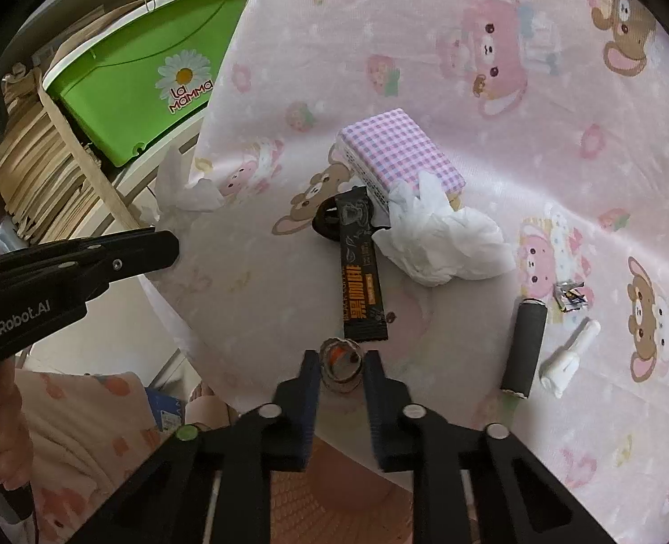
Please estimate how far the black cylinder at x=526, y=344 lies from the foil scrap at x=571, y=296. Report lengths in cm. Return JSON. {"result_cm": 5.0}
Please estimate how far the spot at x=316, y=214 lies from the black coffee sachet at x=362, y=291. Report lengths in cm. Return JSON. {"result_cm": 6.4}
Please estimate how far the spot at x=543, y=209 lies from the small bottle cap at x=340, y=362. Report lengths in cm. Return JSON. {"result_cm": 17.7}
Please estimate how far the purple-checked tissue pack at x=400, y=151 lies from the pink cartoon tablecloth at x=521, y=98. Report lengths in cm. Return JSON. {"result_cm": 9.0}
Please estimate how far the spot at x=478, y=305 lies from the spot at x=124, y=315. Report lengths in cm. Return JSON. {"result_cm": 60.5}
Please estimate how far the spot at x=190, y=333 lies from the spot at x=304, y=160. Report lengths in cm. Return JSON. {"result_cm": 17.3}
